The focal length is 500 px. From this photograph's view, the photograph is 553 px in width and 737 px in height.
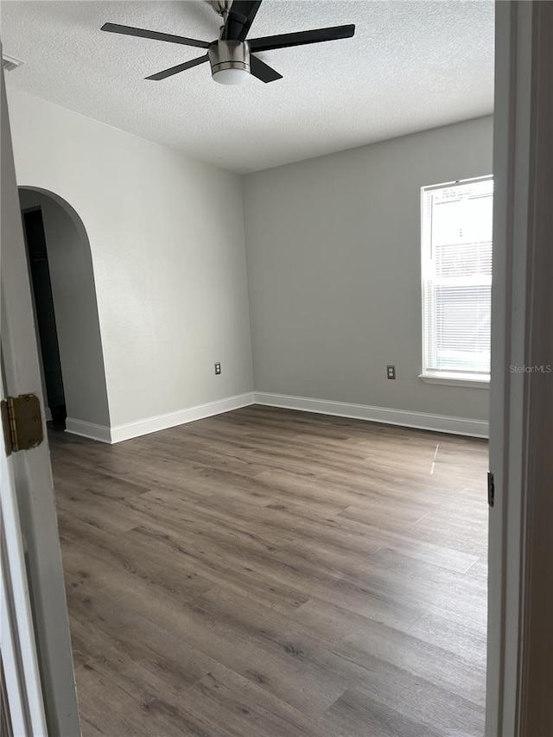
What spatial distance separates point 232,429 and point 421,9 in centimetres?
340

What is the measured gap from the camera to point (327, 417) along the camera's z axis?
4.97m

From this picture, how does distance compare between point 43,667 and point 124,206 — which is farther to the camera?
point 124,206

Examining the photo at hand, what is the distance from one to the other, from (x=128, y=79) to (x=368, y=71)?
1533mm

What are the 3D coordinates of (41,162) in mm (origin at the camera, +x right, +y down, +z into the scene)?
(-1738, -1524, 3668)

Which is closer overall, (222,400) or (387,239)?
(387,239)

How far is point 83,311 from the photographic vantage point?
4309 millimetres

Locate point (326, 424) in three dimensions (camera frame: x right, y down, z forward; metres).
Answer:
(0.47, 0.53, 4.70)

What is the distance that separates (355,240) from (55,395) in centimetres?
354

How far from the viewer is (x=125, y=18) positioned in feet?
8.52

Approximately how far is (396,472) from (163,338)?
2.51 m

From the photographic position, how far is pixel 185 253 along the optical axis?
4875 millimetres

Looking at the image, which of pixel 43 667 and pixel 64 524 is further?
pixel 64 524

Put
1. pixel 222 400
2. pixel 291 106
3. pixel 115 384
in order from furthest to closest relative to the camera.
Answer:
pixel 222 400 > pixel 115 384 > pixel 291 106

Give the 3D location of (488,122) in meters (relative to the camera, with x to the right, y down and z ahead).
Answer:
(1.63, -1.89, 3.80)

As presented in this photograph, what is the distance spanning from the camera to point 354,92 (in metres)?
3.39

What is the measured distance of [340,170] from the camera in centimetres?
465

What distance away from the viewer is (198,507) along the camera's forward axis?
2.93m

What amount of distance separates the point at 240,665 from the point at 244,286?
4374 mm

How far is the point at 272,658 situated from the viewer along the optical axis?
1679 mm

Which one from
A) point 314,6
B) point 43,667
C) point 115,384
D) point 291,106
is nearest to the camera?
point 43,667

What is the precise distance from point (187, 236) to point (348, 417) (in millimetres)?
2402

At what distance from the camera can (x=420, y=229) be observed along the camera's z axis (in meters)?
4.23
